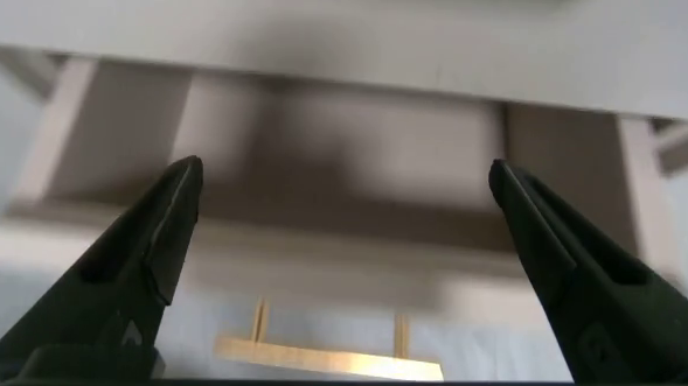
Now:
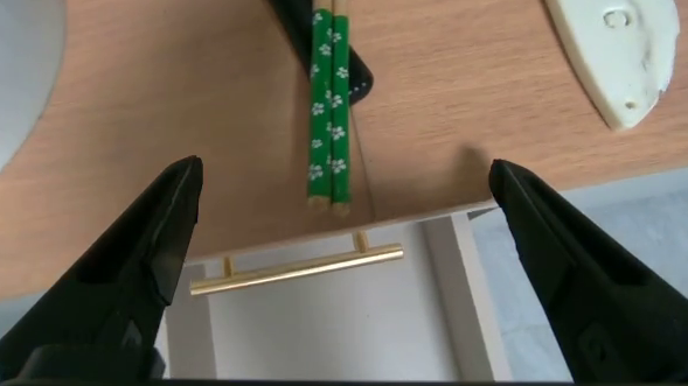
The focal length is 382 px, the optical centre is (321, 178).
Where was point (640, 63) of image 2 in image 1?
out of view
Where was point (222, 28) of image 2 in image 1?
out of view
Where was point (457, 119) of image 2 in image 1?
out of view
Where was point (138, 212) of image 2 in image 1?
on the gripper
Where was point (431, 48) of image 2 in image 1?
out of view
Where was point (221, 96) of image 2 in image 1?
out of view
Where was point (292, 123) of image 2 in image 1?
out of view
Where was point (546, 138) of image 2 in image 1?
out of view
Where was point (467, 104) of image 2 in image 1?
out of view
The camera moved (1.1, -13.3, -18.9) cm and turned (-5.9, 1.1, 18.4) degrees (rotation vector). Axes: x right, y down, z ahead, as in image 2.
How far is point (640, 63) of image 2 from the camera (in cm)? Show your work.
In image 1: out of view, so can't triangulate
Estimated depth ≈ 14.9 cm
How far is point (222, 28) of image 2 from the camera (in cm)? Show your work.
In image 1: out of view, so can't triangulate
Estimated depth ≈ 16.6 cm
